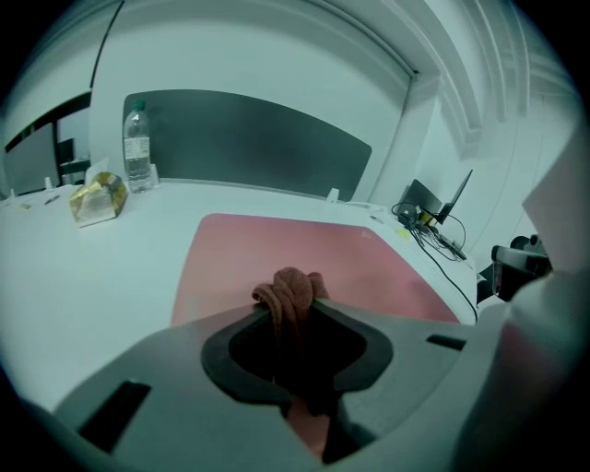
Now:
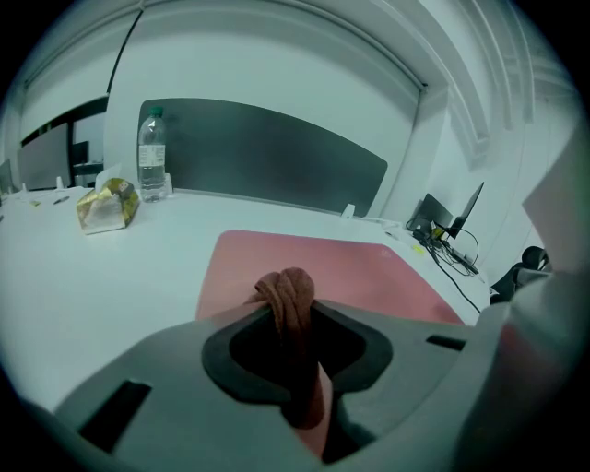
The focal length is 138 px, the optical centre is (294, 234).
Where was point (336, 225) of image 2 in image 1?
[320, 209]
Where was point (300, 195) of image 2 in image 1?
[283, 181]
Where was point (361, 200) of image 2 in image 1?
[346, 185]
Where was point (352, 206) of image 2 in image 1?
[336, 191]
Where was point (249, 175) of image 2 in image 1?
[232, 162]
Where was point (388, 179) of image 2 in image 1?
[375, 164]
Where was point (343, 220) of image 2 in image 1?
[327, 205]
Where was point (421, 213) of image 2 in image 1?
[408, 198]
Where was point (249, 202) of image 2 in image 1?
[233, 189]
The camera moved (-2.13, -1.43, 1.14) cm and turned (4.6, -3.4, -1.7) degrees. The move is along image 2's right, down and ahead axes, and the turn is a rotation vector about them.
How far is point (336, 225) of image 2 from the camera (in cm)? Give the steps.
In image 1: (320, 209)
Lens distortion: small
With the camera's turn undone = (320, 209) rotated by (-4.6, 3.4, 1.7) degrees = (329, 221)
Disparity in x = 329 - 336 = -7 px, too small to triangulate
Depth ≈ 41.1 cm
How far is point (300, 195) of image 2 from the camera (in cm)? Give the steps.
In image 1: (283, 181)
Lens distortion: small
With the camera's turn undone = (283, 181) rotated by (-4.6, 3.4, 1.7) degrees = (293, 193)
Disparity in x = 293 - 300 = -7 px, too small to triangulate
Depth ≈ 42.0 cm
